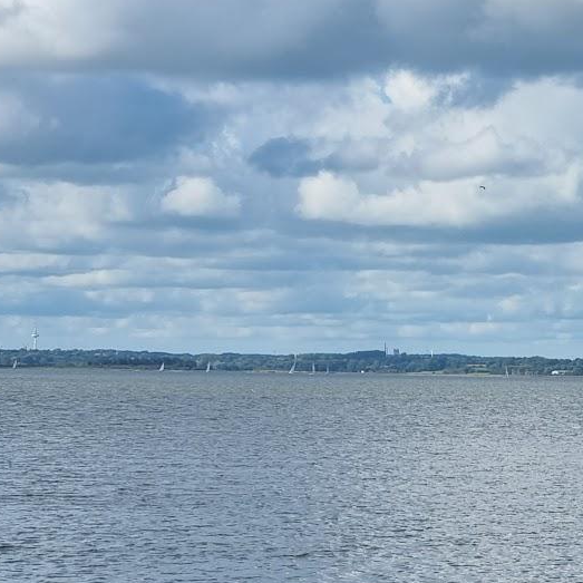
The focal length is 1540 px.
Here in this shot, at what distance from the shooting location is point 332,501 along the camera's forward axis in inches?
2423

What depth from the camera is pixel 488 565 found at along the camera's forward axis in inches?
1627

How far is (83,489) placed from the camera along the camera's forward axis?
66.7 metres

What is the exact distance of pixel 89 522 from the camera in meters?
53.2

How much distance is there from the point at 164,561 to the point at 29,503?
19.3 metres

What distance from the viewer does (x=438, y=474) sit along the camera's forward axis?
7845cm

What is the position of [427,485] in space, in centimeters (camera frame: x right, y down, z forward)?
(629, 897, 7102)

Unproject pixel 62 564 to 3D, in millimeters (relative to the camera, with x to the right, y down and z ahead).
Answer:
(-6096, 7328, 42085)

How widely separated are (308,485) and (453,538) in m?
21.8

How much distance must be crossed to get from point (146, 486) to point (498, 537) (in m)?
23.8

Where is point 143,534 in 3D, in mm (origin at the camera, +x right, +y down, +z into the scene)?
(-4636, 7654, 49176)

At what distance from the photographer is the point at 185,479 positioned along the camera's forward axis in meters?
71.7

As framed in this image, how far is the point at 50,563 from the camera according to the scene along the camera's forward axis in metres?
42.3

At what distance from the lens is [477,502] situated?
6176 centimetres

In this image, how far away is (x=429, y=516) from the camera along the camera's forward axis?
183 feet

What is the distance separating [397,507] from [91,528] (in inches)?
524
